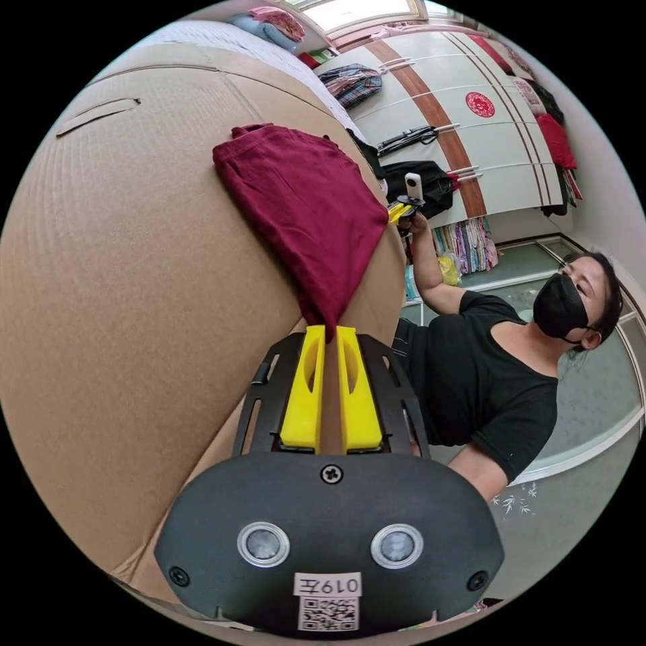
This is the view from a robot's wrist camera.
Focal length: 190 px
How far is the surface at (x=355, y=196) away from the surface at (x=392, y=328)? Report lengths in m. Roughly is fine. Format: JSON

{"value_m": 0.45}

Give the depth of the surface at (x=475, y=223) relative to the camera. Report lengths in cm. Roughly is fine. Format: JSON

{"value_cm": 210}

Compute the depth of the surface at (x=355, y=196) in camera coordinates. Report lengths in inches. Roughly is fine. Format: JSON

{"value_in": 20}

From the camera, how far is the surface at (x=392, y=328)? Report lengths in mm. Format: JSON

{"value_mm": 628}

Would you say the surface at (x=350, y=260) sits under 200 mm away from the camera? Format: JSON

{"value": false}

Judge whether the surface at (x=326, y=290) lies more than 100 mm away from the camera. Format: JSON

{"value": true}

